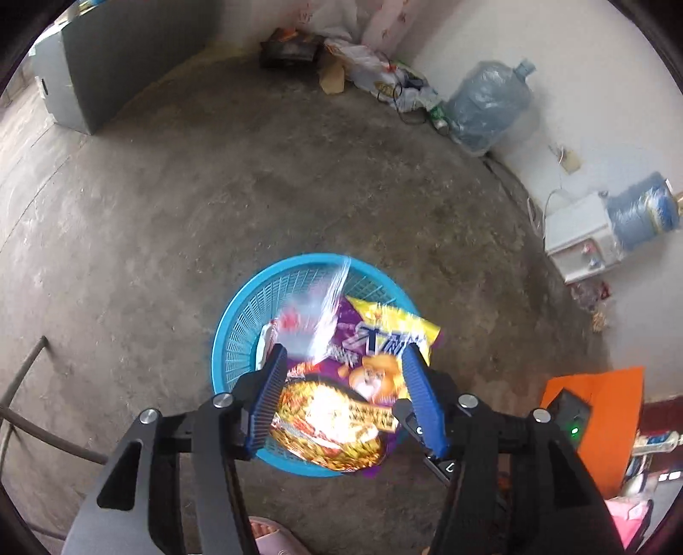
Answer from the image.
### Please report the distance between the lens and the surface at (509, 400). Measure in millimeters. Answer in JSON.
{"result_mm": 620}

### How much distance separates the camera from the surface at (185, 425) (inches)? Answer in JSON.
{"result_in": 2.7}

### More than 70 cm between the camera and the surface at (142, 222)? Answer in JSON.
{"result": false}

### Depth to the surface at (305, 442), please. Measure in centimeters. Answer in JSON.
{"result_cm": 25.1}

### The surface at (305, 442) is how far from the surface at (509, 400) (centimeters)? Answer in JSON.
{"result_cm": 68.0}

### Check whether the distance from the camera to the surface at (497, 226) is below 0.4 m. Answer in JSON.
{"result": false}

